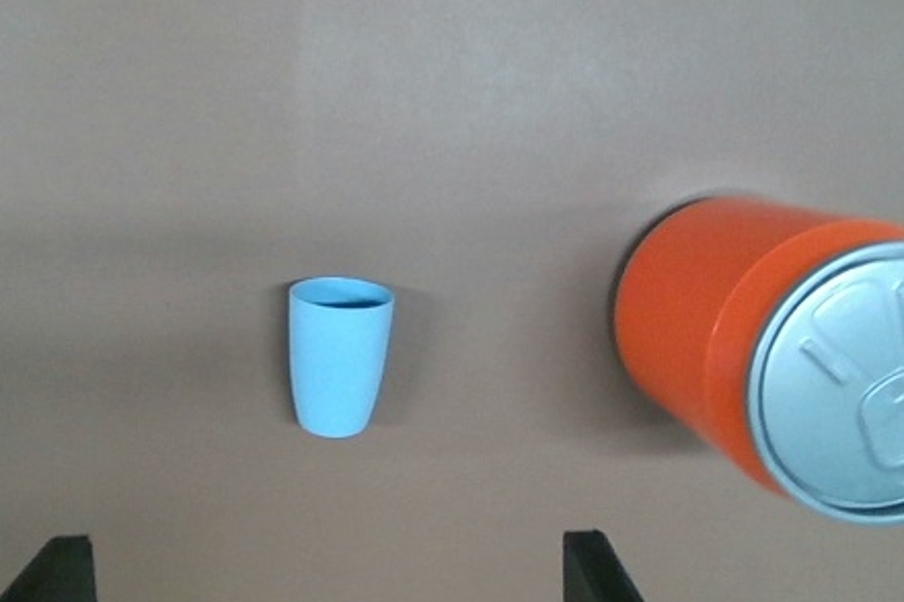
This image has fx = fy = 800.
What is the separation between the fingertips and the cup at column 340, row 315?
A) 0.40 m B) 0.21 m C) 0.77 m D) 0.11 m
A) 0.40 m
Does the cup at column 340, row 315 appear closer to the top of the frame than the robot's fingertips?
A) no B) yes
B) yes
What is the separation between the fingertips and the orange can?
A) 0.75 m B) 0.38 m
B) 0.38 m
